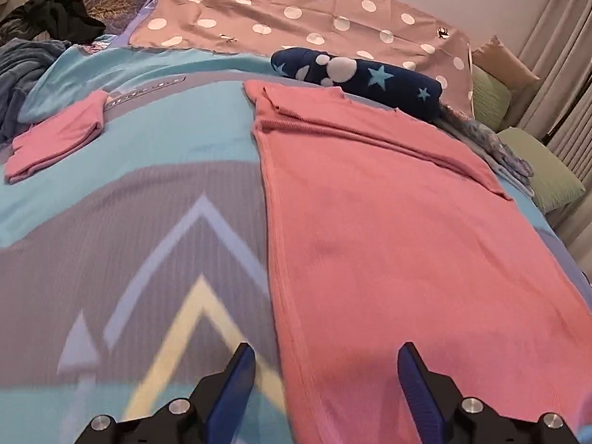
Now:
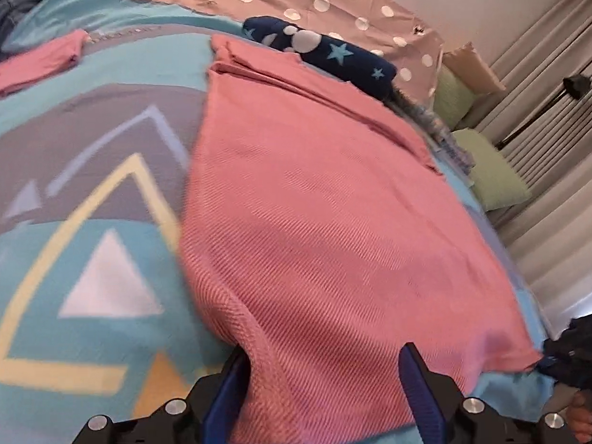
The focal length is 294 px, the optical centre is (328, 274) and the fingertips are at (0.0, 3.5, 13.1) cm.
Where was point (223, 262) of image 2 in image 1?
[340, 420]
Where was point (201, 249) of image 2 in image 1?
[310, 408]
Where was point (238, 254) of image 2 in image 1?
[353, 404]
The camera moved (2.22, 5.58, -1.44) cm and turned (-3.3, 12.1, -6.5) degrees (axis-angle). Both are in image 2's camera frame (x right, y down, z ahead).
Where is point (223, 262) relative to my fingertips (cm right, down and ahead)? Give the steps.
Same point in image 1: (340, 420)
Lens distortion: too large to triangulate
Depth: about 12.2 cm
Right of the camera: about -4.6 cm
Down from the camera: about -0.5 cm
From the fingertips = (right, down, depth) - fingertips = (-4.6, -0.5, 12.2) - (0.0, 3.5, 13.1) = (-4.6, -4.0, -0.9) cm
Between the fingers? no
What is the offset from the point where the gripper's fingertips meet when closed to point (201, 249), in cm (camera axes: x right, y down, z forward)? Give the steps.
Same point in image 1: (310, 408)
Lens distortion: too large to triangulate
Depth: about 11.9 cm
Right of the camera: about -5.5 cm
Down from the camera: about -1.1 cm
From the fingertips = (right, down, depth) - fingertips = (-5.5, -1.1, 11.9) - (0.0, 3.5, 13.1) = (-5.5, -4.6, -1.2) cm
Between the fingers? no
